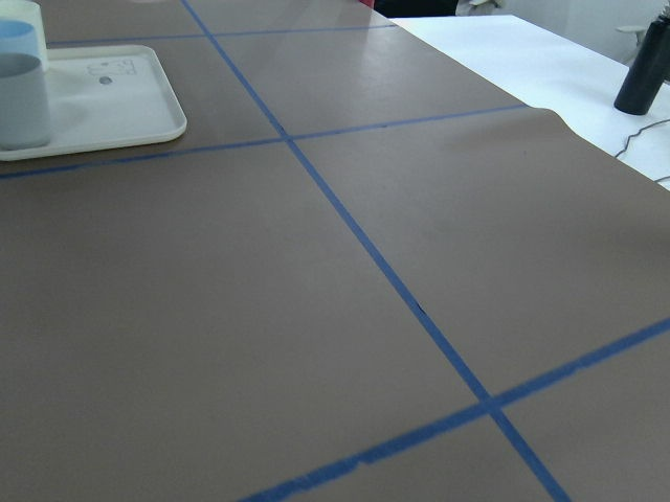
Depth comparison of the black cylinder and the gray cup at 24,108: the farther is the black cylinder.
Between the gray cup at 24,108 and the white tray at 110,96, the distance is 15.9cm.
